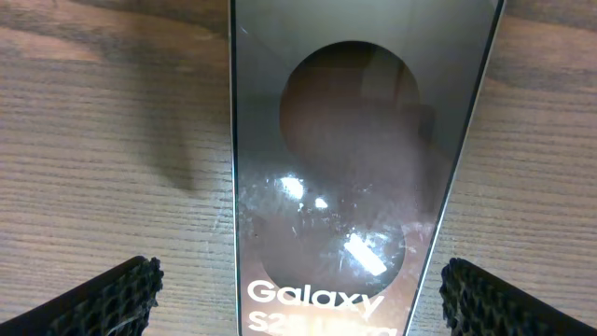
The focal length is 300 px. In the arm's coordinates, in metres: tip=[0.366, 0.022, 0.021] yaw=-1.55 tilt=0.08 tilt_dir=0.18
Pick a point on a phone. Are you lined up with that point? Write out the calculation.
Phone: pixel (357, 71)
Spot straight below the gripper: (299, 231)
Error right in the picture: about 0.019 m
Error up in the picture: about 0.060 m
Picture right, in the arm's axes = (cos(yaw), sin(yaw)) = (cos(-1.55), sin(-1.55)) = (0.021, -1.000)
Picture up, in the arm's axes = (-sin(yaw), cos(yaw)) = (1.000, 0.021)
Move = error right * picture right + error up * picture up = 0.019 * (0.021, -1.000) + 0.060 * (1.000, 0.021) = (0.060, -0.018) m
Target = tip + move = (0.366, 0.022) + (0.060, -0.018) = (0.426, 0.004) m
Length of the move = sqrt(0.060^2 + (-0.018)^2) = 0.063 m
Lined up (within 0.02 m)? 0.063 >= 0.02, so no
